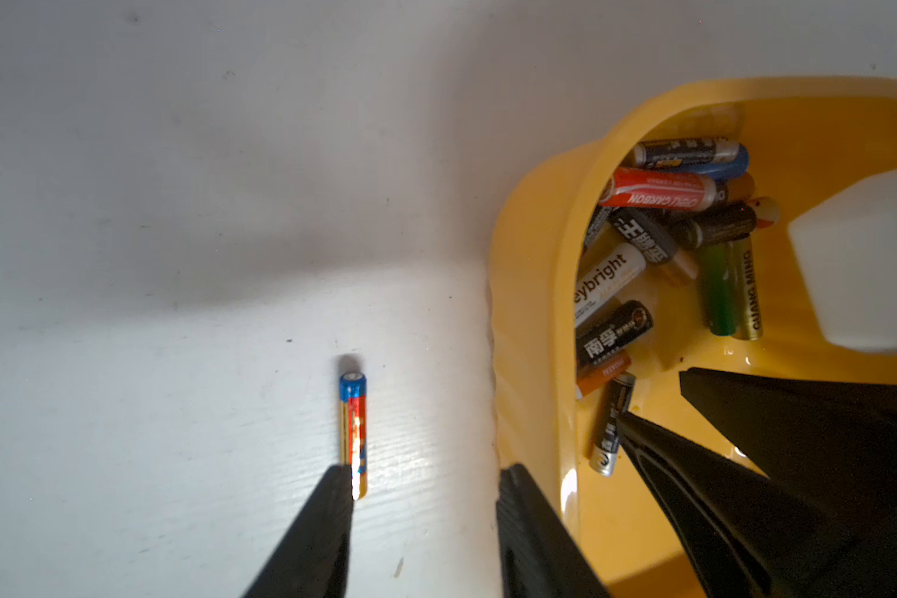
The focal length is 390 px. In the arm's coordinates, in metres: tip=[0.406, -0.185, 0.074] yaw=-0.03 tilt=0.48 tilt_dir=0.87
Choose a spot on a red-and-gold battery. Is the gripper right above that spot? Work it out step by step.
Red-and-gold battery: at (354, 383)
Spot straight below the gripper: (382, 384)
Gap right in the image ≈ -0.012 m
Gap up in the image ≈ 0.005 m
Image right, in the arm's axes = (cos(yaw), sin(yaw)) = (cos(-0.03), sin(-0.03)) = (1.000, -0.030)
Image up, in the arm's axes = (-sin(yaw), cos(yaw)) = (0.030, 1.000)
Move = gap right × image right + gap up × image up = -0.012 × (1.000, -0.030) + 0.005 × (0.030, 1.000) = (-0.012, 0.005) m
Target = tip + move = (0.406, -0.185) + (-0.012, 0.005) = (0.394, -0.180) m
Length of the move = √((-0.012)² + 0.005²) = 0.013 m
Lined up (within 0.02 m)? 0.013 < 0.02, so yes
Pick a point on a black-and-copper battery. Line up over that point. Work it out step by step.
Black-and-copper battery: at (619, 392)
Spot straight below the gripper: (382, 384)
Gap right in the image ≈ 0.102 m
Gap up in the image ≈ -0.013 m
Image right, in the arm's axes = (cos(yaw), sin(yaw)) = (cos(-0.03), sin(-0.03)) = (1.000, -0.030)
Image up, in the arm's axes = (-sin(yaw), cos(yaw)) = (0.030, 1.000)
Move = gap right × image right + gap up × image up = 0.102 × (1.000, -0.030) + (-0.013) × (0.030, 1.000) = (0.102, -0.016) m
Target = tip + move = (0.406, -0.185) + (0.102, -0.016) = (0.508, -0.201) m
Length of the move = √(0.102² + (-0.016)²) = 0.103 m
Lined up before the move (within 0.02 m)? 0.103 ≥ 0.02, so no
